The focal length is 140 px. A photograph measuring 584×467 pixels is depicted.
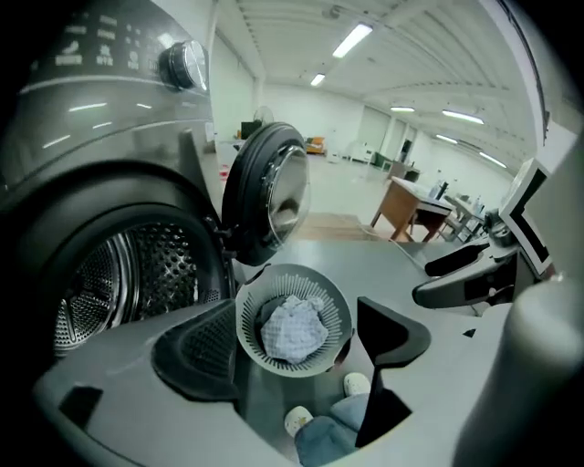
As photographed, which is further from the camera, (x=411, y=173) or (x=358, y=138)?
(x=358, y=138)

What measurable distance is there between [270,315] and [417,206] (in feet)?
3.91

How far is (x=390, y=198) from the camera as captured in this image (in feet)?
3.65

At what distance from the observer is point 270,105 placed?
395.0cm

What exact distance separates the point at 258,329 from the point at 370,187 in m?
3.50

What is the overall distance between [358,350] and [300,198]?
27.09 inches

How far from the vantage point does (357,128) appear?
4.50 meters

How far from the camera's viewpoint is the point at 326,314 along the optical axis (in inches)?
18.98

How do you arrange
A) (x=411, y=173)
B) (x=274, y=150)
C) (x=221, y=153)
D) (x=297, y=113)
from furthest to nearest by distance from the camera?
1. (x=297, y=113)
2. (x=411, y=173)
3. (x=221, y=153)
4. (x=274, y=150)

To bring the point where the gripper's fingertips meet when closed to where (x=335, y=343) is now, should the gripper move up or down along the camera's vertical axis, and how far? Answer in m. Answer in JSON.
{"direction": "down", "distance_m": 0.296}

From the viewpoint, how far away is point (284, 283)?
53.7cm

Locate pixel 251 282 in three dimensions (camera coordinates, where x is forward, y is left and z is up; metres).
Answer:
(0.434, 0.142, -0.165)

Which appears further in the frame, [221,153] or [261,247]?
[221,153]

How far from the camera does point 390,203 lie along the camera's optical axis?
1114 millimetres

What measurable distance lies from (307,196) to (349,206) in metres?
1.72

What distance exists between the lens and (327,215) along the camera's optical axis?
60.16 inches

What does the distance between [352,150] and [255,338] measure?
6.48m

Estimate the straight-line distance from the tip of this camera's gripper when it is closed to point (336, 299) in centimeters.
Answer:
38.0

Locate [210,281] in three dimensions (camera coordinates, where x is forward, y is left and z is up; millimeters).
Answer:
(304, 210, -122)

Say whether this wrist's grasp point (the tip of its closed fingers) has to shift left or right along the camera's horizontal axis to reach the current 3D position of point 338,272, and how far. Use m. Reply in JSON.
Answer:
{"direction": "right", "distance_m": 0.256}

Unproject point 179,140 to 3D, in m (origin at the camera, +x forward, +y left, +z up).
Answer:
(0.115, 0.134, 0.108)

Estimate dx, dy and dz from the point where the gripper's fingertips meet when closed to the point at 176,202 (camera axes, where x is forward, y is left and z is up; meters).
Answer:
(0.036, 0.162, 0.094)

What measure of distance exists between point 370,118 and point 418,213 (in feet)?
18.61

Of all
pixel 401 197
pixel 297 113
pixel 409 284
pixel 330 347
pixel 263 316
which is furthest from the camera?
pixel 297 113

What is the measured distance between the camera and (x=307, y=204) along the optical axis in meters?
0.58

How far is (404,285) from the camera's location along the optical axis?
28.47 inches

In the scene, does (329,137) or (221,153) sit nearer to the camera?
(221,153)
